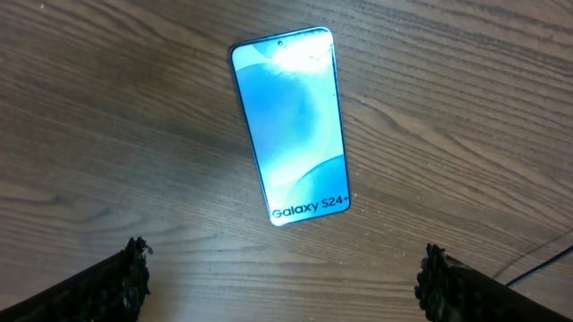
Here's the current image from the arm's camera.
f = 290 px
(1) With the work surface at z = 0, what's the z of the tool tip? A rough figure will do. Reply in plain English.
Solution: The tips are 155 mm up.
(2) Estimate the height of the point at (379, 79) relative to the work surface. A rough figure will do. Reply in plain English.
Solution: Its height is 0 mm.
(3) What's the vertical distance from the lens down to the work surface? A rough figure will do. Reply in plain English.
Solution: The camera is at 230 mm.
